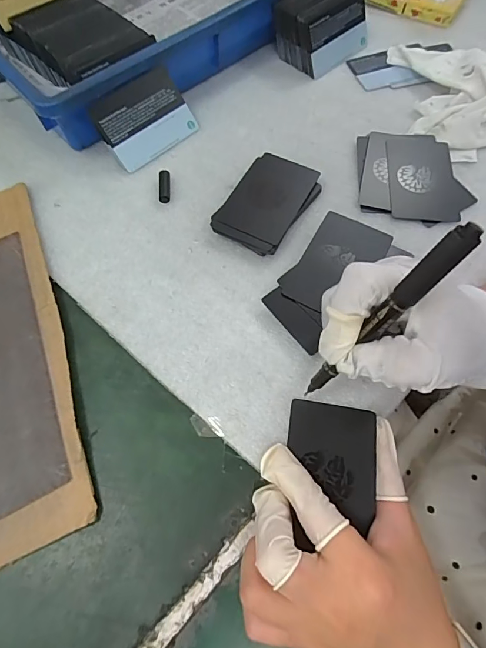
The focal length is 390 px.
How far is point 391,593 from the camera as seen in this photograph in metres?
0.201

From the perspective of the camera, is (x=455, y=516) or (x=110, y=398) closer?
(x=110, y=398)

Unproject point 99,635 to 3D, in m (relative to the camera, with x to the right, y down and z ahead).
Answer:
(-0.076, 0.161, 0.221)

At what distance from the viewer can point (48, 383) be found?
0.871ft

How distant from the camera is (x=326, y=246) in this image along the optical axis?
301mm

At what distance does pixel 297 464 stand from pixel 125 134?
0.982 ft

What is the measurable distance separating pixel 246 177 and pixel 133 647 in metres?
0.315

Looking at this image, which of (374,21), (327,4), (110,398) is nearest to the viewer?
(110,398)

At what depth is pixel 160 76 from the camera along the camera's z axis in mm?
332

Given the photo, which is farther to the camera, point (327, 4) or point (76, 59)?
point (327, 4)

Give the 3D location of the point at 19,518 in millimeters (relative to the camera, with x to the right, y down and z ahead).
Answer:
(-130, 111, 235)

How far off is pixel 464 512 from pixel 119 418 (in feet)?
0.833

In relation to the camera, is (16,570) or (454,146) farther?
(454,146)

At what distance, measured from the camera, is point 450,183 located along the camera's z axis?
1.093 ft

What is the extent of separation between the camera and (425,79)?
38.5 cm

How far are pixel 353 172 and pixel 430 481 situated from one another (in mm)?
259

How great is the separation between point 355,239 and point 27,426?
0.264 m

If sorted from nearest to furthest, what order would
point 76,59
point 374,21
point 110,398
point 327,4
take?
point 110,398 < point 76,59 < point 327,4 < point 374,21

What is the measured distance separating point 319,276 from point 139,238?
14.8cm

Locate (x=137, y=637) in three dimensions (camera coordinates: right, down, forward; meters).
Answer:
(-0.055, 0.161, 0.221)

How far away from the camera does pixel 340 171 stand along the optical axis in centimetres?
34.2

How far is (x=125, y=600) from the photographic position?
227 millimetres

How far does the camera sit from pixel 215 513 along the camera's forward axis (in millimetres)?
244
